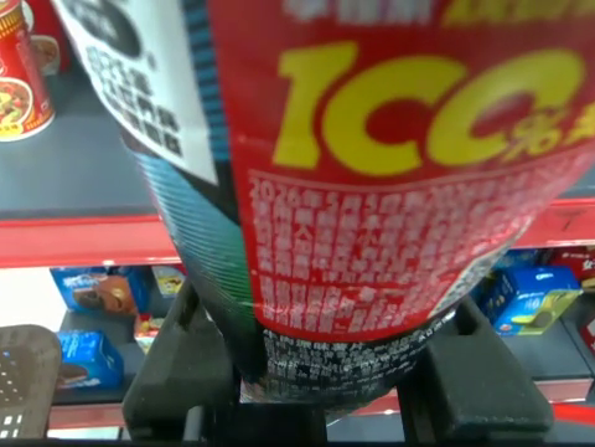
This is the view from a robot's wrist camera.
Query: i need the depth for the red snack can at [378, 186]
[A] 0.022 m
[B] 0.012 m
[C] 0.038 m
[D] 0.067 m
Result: [C]
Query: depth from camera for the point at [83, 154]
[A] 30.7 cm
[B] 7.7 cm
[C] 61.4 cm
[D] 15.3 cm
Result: [A]
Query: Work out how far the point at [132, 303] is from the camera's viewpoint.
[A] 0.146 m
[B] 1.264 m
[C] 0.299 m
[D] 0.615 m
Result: [D]
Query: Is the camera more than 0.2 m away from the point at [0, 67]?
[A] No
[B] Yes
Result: [B]
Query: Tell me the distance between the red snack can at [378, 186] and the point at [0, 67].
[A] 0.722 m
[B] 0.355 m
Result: [B]
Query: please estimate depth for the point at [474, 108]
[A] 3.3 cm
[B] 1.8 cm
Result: [A]
